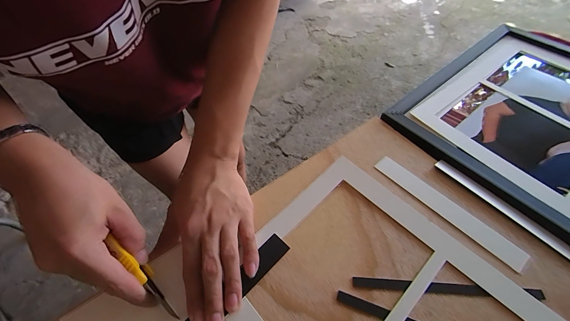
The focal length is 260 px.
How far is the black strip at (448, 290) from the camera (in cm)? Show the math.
Edges: (351, 282), (544, 295)
Real span ~ 18.9 cm
Span in the image = sqrt((544 - 351)**2 + (295 - 282)**2) = 193 px
Depth = focal length * real span / span in the image = 260 * 18.9 / 193 = 25.5 cm
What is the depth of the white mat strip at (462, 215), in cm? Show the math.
Edges: (380, 159), (525, 265)
Real span ~ 20.6 cm
Span in the image = sqrt((525 - 380)**2 + (265 - 159)**2) = 180 px
Depth = focal length * real span / span in the image = 260 * 20.6 / 180 = 29.8 cm
